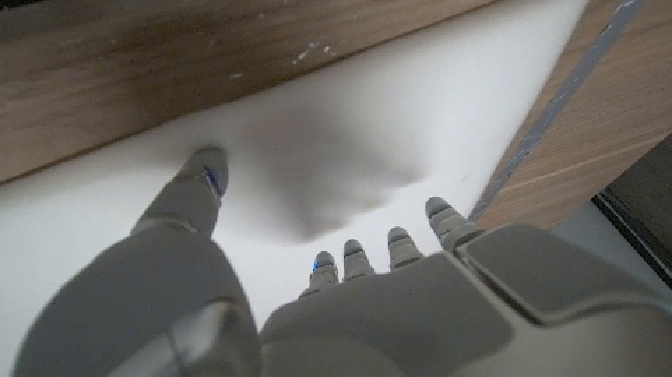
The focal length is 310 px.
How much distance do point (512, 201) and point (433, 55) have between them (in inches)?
10.50

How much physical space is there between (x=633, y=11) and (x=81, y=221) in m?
0.314

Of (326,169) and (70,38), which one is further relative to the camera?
(326,169)

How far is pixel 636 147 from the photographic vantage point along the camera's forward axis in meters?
0.364

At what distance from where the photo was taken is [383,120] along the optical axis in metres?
0.173

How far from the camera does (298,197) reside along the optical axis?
7.46 inches

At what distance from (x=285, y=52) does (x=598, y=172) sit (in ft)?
1.351

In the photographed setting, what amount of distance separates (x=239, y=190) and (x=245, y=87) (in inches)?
2.32

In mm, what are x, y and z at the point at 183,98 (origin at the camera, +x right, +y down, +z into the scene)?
(-63, -34, 125)

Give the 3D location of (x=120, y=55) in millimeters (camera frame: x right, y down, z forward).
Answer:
(-76, -43, 105)

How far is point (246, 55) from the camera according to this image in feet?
0.402

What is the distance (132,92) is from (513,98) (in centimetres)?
20.6

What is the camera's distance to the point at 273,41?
12.3 cm

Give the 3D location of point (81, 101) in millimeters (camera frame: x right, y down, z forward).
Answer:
(-96, -30, 110)

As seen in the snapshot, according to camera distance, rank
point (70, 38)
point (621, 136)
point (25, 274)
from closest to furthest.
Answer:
point (70, 38) < point (25, 274) < point (621, 136)

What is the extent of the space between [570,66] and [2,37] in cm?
27.6

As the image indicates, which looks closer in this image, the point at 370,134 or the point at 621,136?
the point at 370,134

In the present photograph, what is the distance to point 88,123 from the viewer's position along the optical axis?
0.384 feet

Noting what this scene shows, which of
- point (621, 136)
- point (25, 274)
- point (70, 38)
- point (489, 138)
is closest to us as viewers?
point (70, 38)

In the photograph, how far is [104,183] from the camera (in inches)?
5.36

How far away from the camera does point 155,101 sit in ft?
0.399

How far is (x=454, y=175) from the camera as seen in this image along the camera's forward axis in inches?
9.70

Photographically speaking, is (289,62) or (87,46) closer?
(87,46)
